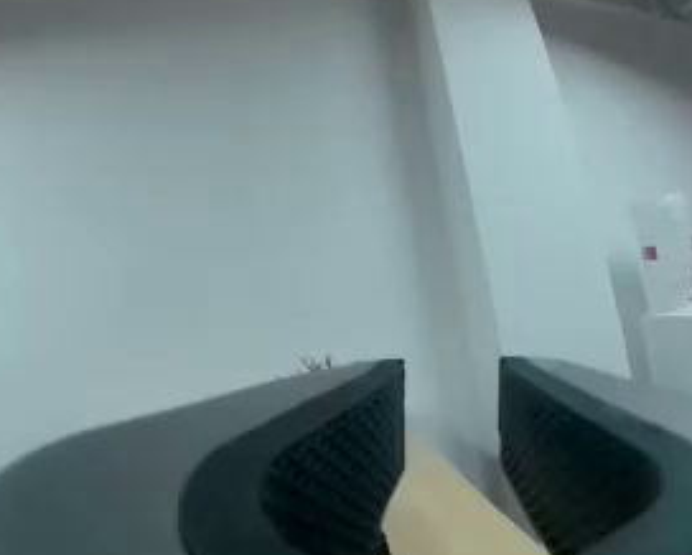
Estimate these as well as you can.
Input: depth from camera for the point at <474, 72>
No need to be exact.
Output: 49 in.
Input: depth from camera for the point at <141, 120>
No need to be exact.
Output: 54 in.
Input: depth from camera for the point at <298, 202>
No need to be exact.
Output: 55 in.
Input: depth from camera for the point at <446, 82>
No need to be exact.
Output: 49 in.
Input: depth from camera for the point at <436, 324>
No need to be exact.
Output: 56 in.
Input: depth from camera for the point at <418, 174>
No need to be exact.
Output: 57 in.
